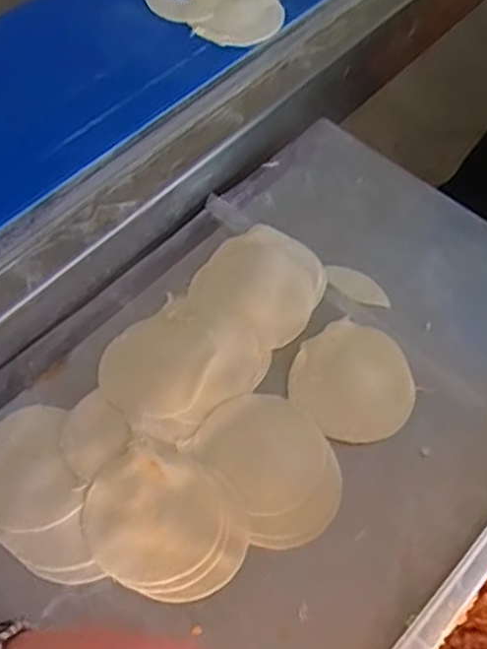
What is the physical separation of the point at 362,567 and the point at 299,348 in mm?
163

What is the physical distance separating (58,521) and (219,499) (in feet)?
0.341

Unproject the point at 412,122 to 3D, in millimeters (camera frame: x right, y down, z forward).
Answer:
(432, -514, 1734)

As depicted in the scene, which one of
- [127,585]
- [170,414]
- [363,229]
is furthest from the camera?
[363,229]

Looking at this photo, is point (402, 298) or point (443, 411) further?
point (402, 298)

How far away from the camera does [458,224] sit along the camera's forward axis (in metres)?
0.586

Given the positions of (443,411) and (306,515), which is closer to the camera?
(306,515)

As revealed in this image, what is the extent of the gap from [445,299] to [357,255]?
3.18 inches

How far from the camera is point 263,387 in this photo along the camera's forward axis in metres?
0.493

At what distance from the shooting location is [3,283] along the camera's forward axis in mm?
485

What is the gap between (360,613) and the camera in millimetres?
416

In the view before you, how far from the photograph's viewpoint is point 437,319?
0.538 m

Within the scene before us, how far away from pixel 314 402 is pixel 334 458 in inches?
1.70

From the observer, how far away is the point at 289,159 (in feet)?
2.059

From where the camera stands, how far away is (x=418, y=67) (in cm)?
167.3

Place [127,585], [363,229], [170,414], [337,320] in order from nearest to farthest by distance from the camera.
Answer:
[127,585] < [170,414] < [337,320] < [363,229]

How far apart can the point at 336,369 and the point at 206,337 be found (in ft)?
0.327

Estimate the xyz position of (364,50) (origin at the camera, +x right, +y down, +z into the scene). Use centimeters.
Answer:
(12.3, -27.7, 69.1)

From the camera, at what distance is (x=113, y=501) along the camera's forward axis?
0.437 meters

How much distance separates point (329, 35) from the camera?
0.663 m

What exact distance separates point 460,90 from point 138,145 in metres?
1.393

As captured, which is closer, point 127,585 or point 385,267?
point 127,585

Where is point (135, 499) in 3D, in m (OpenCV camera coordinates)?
(-0.070, 0.113, 0.437)
